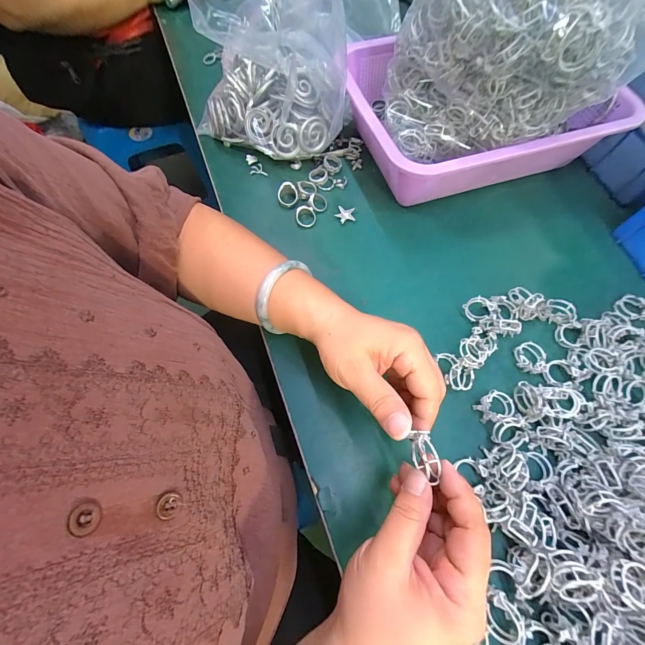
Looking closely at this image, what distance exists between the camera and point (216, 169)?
15.53 inches

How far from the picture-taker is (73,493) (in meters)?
0.136

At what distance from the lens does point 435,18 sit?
276 millimetres

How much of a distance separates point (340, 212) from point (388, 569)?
0.328 meters

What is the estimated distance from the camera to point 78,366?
0.150 m

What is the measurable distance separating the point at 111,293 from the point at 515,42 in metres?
0.341

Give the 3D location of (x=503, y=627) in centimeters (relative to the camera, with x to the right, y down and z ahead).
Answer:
(12.7, 21.5, 21.8)

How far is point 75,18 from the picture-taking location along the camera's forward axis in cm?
49.3

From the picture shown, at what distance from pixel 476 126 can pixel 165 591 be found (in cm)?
42.0

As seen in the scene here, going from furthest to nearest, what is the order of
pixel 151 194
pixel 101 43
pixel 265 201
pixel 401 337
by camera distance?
pixel 101 43, pixel 265 201, pixel 151 194, pixel 401 337

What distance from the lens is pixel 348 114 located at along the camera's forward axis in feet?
1.413

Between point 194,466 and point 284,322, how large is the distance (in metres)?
0.125

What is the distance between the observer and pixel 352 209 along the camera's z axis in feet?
1.204

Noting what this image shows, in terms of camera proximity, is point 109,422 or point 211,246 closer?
point 109,422

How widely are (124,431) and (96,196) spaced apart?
6.27 inches

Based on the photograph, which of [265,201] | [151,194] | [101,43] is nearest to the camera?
[151,194]

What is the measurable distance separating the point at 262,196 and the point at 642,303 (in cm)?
43.2

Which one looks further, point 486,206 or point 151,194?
point 486,206

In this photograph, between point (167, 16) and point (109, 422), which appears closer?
point (109, 422)

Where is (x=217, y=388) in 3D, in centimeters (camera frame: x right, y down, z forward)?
(-7.3, 4.6, 21.5)

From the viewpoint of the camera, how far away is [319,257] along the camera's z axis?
342 millimetres

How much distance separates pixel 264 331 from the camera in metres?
0.304

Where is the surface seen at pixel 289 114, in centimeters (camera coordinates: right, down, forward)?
(-3.8, -24.1, 35.8)
